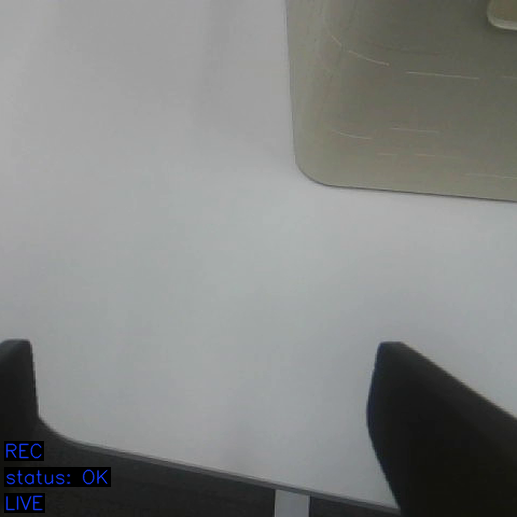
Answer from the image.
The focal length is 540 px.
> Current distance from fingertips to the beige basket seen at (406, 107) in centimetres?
Estimated at 32.2cm.
